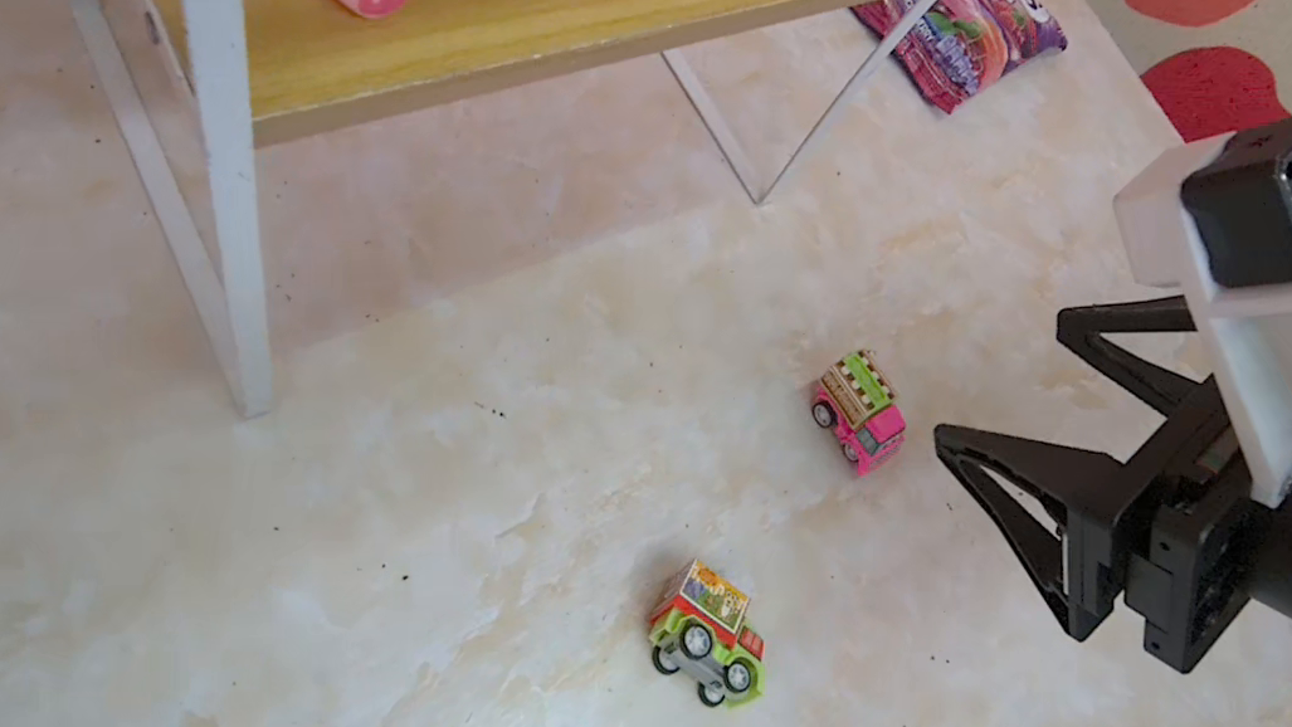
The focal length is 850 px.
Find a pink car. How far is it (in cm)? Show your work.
Position in the image: (854, 408)
Opposite edges: (829, 369), (891, 456)
Span in the image = sqrt((891 - 829)^2 + (456 - 369)^2) = 107 px
True span ≈ 5.0 cm
Distance from the camera = focal length * true span / span in the image = 850 * 5.0 / 107 = 39.7 cm
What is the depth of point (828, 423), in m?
0.43
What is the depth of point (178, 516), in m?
0.32
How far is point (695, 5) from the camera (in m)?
0.29
